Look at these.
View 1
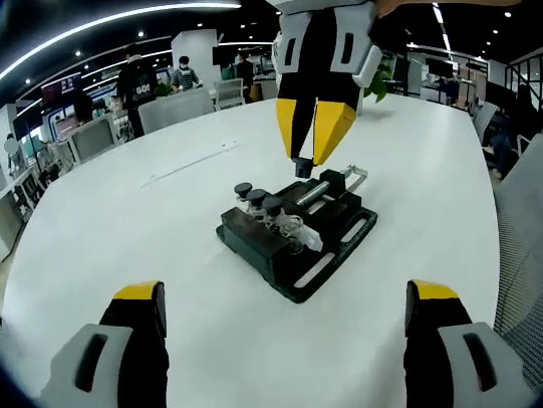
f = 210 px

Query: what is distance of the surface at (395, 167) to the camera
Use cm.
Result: 34.9 cm.
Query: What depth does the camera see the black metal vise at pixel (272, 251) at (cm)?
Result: 16.5 cm.
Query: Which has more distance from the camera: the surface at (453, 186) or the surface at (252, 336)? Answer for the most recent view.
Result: The surface at (453, 186).
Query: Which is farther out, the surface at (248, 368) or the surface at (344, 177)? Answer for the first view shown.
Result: The surface at (344, 177).
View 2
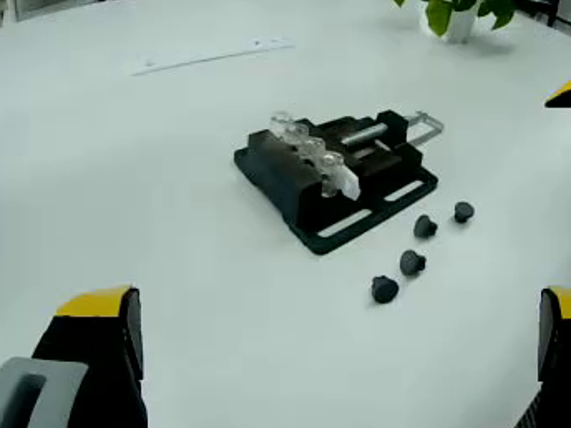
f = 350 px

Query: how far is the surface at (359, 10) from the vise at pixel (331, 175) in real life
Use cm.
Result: 79.5 cm.
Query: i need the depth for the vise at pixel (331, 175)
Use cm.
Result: 25.5 cm.
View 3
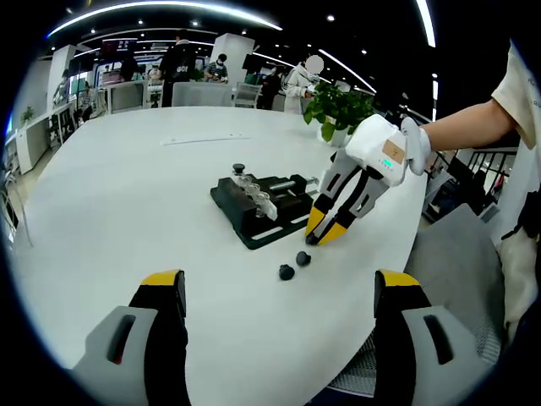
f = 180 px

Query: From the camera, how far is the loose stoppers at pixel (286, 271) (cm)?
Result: 19.3 cm.
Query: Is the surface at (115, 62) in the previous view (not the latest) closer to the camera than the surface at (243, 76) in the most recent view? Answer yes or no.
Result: Yes.
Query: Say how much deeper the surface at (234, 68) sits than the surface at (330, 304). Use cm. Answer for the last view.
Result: 394.4 cm.
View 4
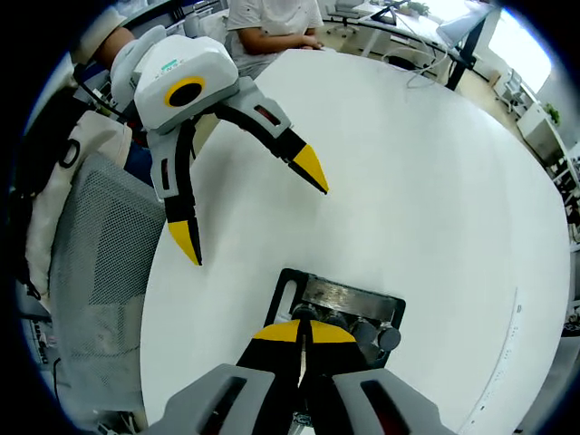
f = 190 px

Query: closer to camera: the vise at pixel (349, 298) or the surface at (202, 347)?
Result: The vise at pixel (349, 298).
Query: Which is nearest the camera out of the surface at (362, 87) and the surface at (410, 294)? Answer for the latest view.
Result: The surface at (410, 294).
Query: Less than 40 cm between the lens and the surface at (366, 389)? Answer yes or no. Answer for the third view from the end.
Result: Yes.
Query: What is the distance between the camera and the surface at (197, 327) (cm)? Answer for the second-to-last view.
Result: 12.2 cm.
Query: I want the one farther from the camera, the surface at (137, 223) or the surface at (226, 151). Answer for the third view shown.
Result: The surface at (226, 151).
